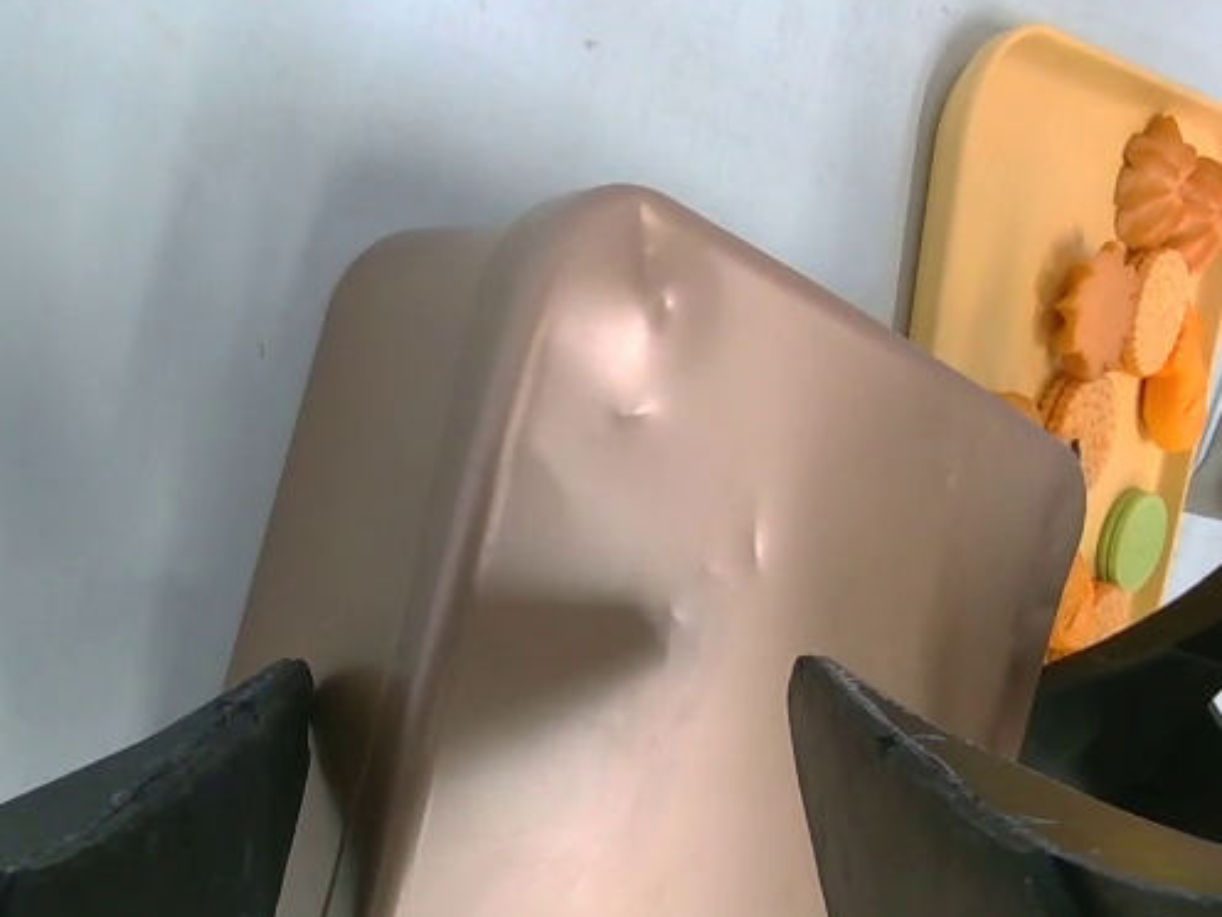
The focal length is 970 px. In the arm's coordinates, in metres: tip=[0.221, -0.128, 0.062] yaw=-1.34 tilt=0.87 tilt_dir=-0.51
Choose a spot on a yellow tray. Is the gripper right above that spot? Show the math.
Yellow tray: at (1040, 114)
Where the gripper would land: (548, 679)
Offset right in the picture ≈ 0.231 m
Offset up in the picture ≈ 0.109 m
Picture right, in the arm's axes = (cos(yaw), sin(yaw)) = (cos(-1.34), sin(-1.34)) = (0.229, -0.973)
Picture up, in the arm's axes = (-sin(yaw), cos(yaw)) = (0.973, 0.229)
Move = offset right × picture right + offset up × picture up = 0.231 × (0.229, -0.973) + 0.109 × (0.973, 0.229) = (0.159, -0.200) m
New position = tip + move = (0.221, -0.128) + (0.159, -0.200) = (0.380, -0.328) m
Distance to move = √(0.159² + (-0.200)²) = 0.256 m
Lined up (within 0.02 m)? 0.256 ≥ 0.02, so no
